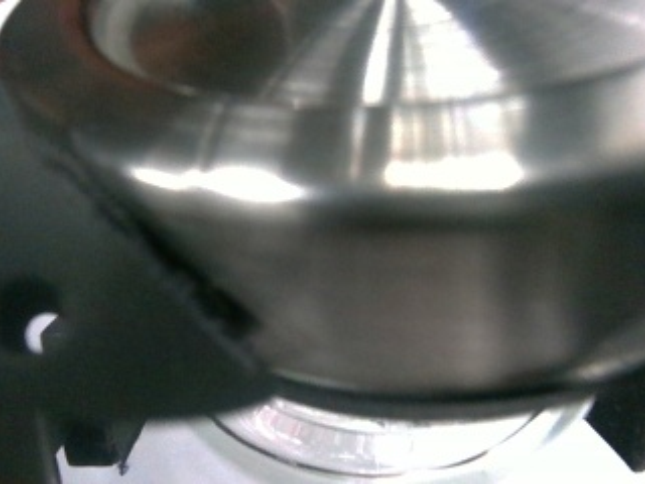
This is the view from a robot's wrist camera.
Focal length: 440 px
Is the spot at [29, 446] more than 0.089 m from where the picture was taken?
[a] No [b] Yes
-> a
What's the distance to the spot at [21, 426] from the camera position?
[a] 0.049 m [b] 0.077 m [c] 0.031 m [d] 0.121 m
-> a
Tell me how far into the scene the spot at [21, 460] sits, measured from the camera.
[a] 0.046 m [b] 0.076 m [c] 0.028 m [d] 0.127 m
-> a
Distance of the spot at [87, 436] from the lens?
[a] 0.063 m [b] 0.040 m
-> a
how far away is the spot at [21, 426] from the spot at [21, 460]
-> 0.004 m
